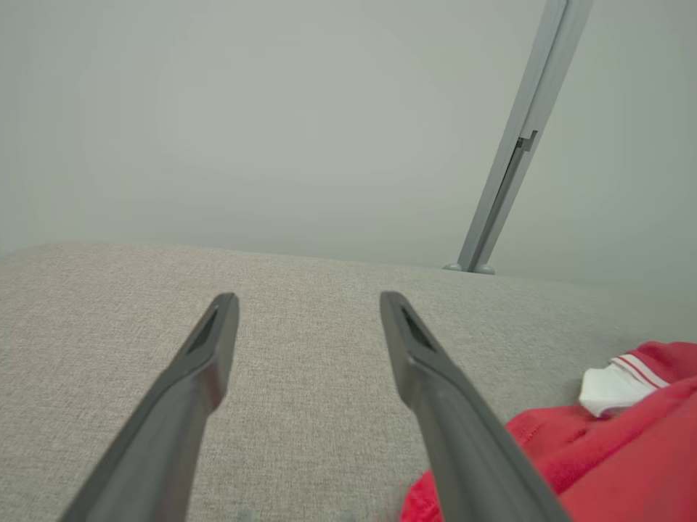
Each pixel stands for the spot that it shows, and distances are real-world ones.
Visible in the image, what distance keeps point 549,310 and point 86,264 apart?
0.453 m

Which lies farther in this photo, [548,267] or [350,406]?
[548,267]

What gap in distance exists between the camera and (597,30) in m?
0.567

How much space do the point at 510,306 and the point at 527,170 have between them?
40.3cm

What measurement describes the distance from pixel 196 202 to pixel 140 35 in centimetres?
26.6

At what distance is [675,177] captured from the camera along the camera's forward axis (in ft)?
2.245

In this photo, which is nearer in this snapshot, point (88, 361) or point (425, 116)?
point (88, 361)

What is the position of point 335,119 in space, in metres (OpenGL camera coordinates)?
(-0.023, 0.231, -0.594)

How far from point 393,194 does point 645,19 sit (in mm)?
455

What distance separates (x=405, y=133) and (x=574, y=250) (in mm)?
429

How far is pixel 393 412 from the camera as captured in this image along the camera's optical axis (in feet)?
0.698

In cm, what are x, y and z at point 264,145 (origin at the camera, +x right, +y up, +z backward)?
(-14.3, 19.5, -60.3)

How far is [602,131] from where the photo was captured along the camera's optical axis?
639 millimetres

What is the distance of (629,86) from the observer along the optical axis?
607mm

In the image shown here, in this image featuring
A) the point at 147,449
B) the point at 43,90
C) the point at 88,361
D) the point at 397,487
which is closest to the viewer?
the point at 147,449

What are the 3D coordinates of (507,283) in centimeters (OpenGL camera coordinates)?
(17.7, -2.6, -41.4)

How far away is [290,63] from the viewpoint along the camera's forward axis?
0.551 meters

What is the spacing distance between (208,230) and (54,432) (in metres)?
0.534

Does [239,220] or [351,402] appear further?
[239,220]

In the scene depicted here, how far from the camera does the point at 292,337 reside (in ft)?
0.854

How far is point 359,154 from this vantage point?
623 mm

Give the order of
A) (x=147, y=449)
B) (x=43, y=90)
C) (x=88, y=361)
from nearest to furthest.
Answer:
(x=147, y=449) → (x=88, y=361) → (x=43, y=90)

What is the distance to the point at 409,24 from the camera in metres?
0.541
